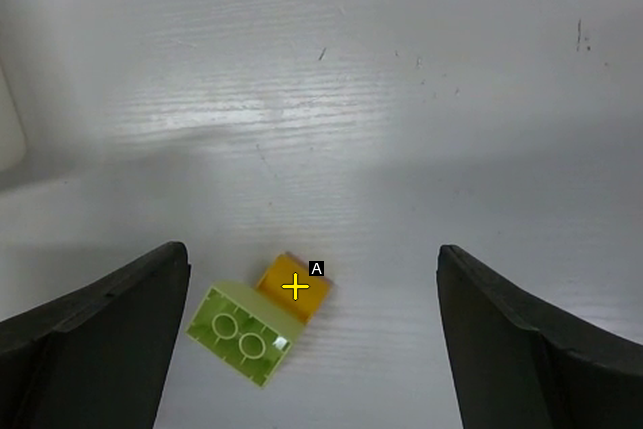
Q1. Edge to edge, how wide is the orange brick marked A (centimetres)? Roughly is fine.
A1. 3 centimeters

